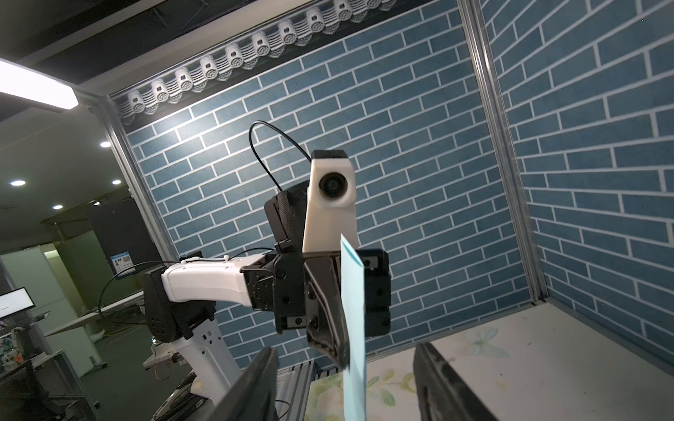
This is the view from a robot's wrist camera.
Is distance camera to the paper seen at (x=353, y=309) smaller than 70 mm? No
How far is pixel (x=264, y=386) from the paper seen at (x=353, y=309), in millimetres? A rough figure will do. Approx. 52 mm
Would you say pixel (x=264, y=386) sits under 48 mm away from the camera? No
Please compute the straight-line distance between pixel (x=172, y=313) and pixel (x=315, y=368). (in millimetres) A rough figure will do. Approx. 497 mm
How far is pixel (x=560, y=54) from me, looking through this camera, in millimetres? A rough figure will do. Approx. 444 mm
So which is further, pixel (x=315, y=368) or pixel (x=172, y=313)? Pixel (x=315, y=368)
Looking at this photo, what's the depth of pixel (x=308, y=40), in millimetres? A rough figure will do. Approx. 610 mm
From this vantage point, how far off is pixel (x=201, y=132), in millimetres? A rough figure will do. Approx. 653 mm
